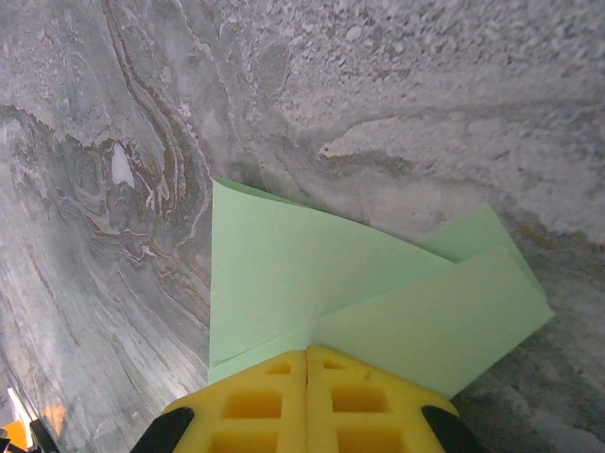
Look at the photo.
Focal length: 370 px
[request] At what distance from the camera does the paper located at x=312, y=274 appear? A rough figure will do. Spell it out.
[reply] Four inches
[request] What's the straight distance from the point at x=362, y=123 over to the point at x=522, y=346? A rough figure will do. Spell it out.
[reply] Two inches
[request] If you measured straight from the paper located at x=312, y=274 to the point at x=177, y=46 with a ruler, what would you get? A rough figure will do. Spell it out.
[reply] Three inches
